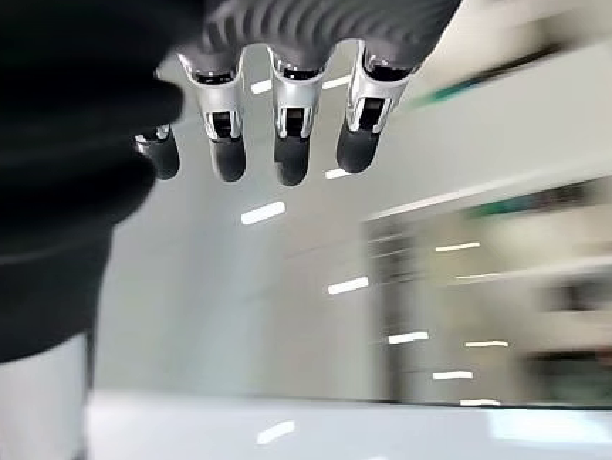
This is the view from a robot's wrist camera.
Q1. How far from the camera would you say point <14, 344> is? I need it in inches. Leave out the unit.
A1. 2.4

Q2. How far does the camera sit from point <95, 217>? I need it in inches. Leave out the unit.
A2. 2.4

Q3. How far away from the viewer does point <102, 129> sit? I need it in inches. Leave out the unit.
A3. 2.2

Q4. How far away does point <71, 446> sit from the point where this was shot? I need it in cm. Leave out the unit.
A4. 7.9

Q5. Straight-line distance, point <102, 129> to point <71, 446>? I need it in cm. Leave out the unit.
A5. 6.2

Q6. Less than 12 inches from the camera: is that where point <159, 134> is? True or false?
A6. True

